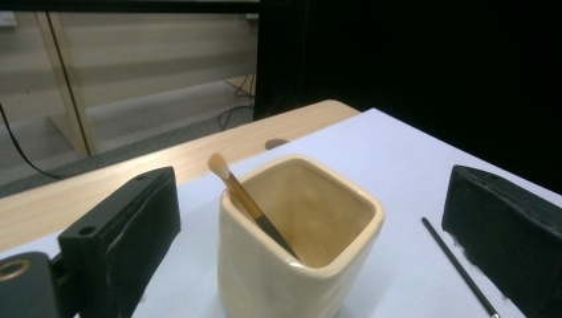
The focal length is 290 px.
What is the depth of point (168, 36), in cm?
132.9
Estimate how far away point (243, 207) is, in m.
0.171
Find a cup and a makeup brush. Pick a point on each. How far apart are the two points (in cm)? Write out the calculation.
Cup: pixel (325, 213), depth: about 22.0 cm
Makeup brush: pixel (218, 163), depth: about 15.8 cm
Offset across the image: about 7.9 cm
Depth offset = 22.0 - 15.8 = 6.2 cm
Distance = sqrt(offset across the image^2 + depth offset^2) = sqrt(7.9^2 + 6.2^2) = 10.0 cm
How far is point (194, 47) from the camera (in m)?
1.457
